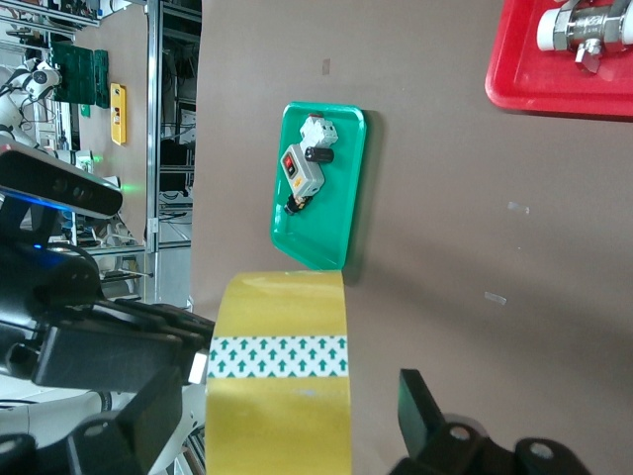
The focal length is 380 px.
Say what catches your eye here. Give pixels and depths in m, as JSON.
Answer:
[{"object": "tape", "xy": [281, 396], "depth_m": 0.129}]

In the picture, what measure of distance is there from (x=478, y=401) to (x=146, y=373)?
0.515m

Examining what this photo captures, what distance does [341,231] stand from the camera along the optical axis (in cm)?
75.4

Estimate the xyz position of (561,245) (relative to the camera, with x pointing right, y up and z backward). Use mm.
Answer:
(290, -8, -454)

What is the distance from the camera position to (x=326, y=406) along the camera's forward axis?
0.418 ft

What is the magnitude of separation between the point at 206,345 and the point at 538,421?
48.3 cm

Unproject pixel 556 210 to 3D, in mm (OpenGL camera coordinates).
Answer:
(284, 35, -455)

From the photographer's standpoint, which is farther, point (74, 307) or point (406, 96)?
point (406, 96)

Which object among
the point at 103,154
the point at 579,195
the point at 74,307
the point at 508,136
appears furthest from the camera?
the point at 103,154

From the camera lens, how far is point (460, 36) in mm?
533

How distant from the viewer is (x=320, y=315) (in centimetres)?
14.4

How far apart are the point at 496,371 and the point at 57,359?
1.729 feet

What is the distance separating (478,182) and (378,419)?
1.557ft

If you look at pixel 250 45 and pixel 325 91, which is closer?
pixel 325 91

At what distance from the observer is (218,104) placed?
1167 mm

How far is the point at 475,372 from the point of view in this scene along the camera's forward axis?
1.824 ft

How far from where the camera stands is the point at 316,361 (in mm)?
131

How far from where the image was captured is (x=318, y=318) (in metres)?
0.143
